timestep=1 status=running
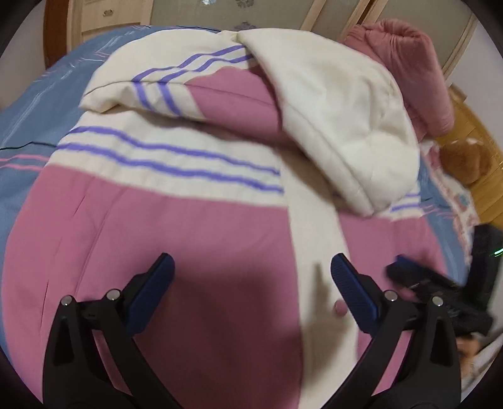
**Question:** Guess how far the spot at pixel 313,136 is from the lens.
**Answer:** 5.8 inches

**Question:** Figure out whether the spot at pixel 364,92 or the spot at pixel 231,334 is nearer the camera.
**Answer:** the spot at pixel 231,334

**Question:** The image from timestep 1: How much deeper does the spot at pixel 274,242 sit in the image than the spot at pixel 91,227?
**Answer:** 1.8 inches

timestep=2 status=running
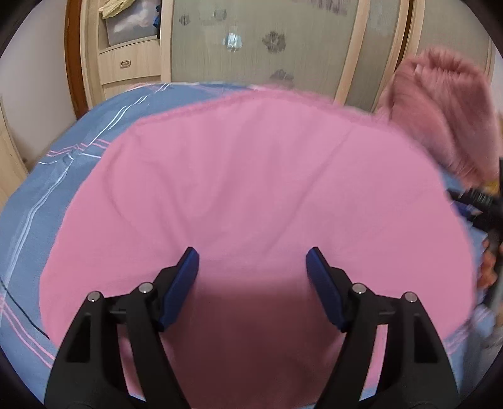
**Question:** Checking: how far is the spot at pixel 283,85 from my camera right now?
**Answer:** 27.5 inches

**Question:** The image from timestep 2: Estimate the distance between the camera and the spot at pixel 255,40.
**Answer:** 21.8 inches

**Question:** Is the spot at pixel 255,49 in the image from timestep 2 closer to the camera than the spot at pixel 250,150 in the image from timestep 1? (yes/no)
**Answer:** no

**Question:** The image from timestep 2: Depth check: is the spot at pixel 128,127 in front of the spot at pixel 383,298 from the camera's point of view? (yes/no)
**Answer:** no

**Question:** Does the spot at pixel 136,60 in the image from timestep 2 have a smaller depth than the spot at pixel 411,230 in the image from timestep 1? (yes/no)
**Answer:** no

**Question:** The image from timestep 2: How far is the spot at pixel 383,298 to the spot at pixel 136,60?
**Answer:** 41.7 inches

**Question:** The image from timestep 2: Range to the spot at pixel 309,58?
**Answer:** 23.4 inches

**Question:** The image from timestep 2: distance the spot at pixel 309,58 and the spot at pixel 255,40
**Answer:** 8.9 inches

